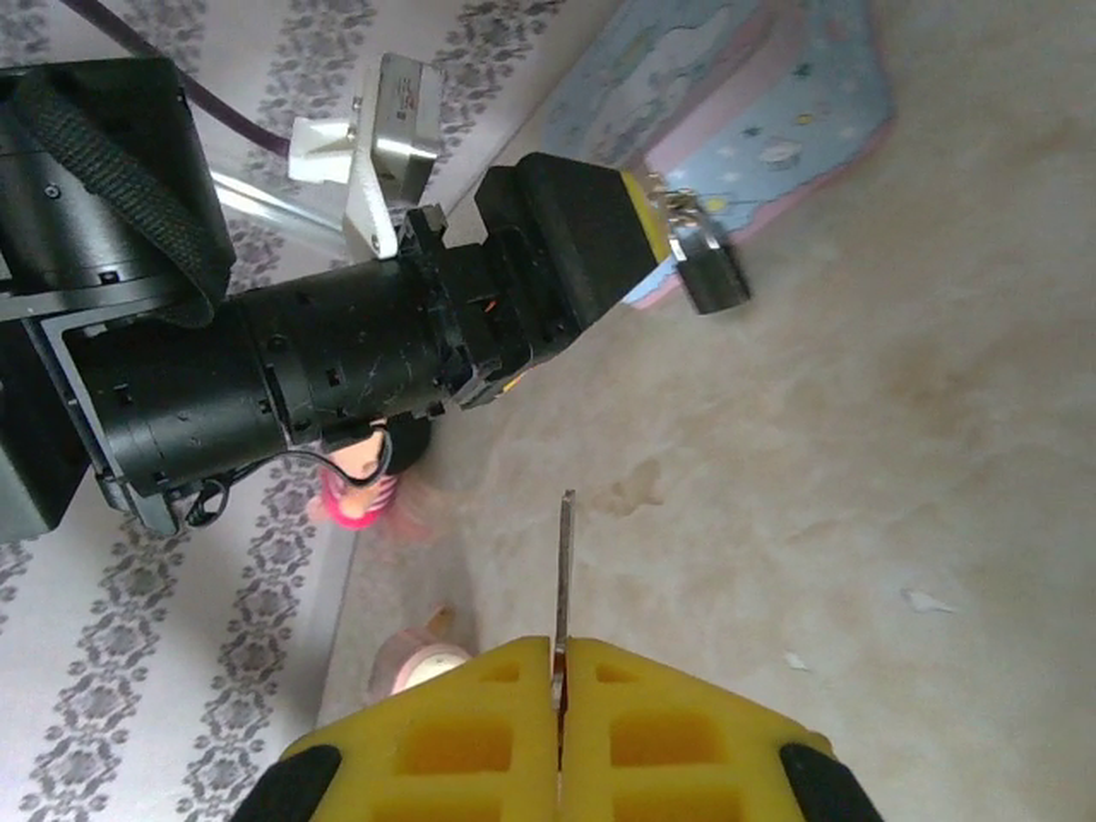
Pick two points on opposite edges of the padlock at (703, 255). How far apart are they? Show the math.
Physical size ~ 6.0 cm
Opposite edges: (675, 189), (726, 309)
Size in pixels = sqrt((726 - 675)**2 + (309 - 189)**2) = 130 px
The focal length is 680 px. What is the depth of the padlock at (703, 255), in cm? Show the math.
Depth = focal length * physical size / size in pixels = 680 * 6.0 / 130 = 31.4 cm
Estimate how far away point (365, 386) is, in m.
0.22
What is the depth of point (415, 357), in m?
0.23
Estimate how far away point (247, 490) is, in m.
0.79
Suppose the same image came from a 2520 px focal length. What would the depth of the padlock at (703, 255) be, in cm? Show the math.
Depth = focal length * physical size / size in pixels = 2520 * 6.0 / 130 = 116.3 cm
